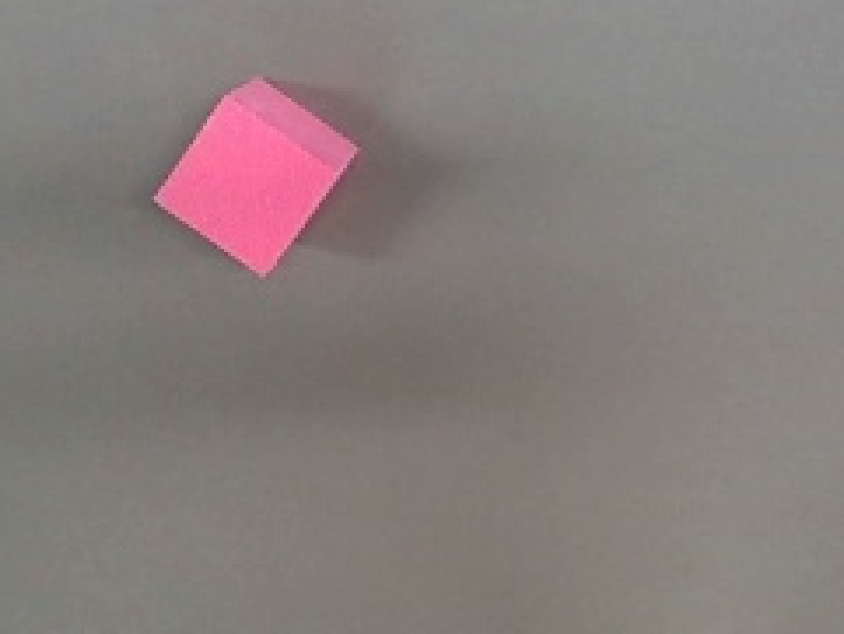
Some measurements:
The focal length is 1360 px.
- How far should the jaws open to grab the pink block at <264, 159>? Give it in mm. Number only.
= 60
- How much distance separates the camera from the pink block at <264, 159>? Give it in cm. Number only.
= 59.7
